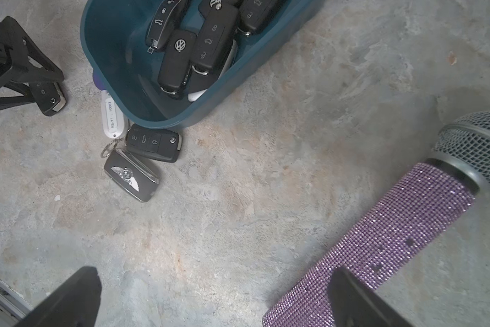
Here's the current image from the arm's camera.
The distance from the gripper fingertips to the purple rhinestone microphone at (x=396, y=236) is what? about 6.4 in
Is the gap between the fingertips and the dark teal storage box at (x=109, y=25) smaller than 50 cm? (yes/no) yes
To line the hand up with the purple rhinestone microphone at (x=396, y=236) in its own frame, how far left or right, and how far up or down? 5.4 in right / 2.1 in down
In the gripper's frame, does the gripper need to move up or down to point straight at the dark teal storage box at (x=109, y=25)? up
